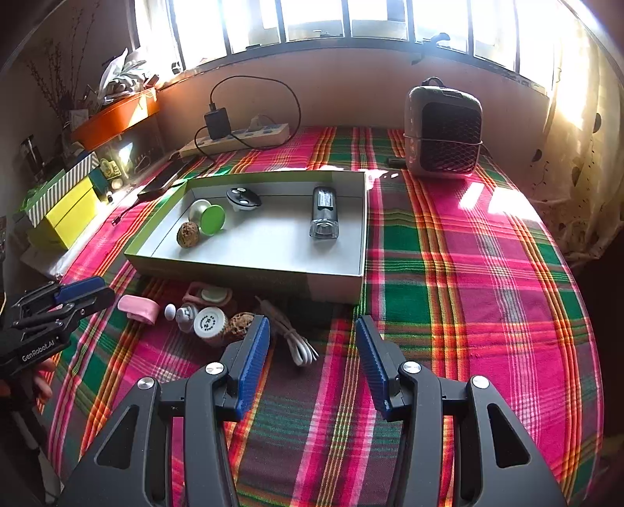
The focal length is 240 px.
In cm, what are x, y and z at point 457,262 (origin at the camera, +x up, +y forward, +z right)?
(-0.1, 19.6, 13.8)

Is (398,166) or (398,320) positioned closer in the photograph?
(398,320)

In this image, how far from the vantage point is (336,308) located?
0.180 m

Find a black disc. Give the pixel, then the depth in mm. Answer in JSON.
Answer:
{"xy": [243, 197], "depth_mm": 269}

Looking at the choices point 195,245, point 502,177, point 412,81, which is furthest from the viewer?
point 412,81

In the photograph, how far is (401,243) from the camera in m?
0.221

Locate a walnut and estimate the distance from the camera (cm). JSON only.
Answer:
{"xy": [187, 235], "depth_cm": 23.0}

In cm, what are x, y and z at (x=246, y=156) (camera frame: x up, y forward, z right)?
(19.9, 41.3, -12.1)

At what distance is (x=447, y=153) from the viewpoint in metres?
0.259

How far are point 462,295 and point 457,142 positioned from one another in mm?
210

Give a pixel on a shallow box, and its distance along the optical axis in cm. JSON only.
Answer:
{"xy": [249, 273], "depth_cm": 17.3}

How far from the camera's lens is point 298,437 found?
0.392 ft

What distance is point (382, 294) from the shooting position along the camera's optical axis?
18.4cm

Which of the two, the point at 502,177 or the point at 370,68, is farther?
the point at 370,68

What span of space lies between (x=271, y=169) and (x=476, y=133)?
30.8cm

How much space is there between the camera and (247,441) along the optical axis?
0.387 feet

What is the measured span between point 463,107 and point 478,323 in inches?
10.22

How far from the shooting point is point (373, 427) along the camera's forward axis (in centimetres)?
11.9

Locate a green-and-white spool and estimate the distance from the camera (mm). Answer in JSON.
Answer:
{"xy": [208, 216], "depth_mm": 241}

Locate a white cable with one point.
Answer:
(295, 341)

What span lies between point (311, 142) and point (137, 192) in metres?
0.376

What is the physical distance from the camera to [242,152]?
43.3 cm
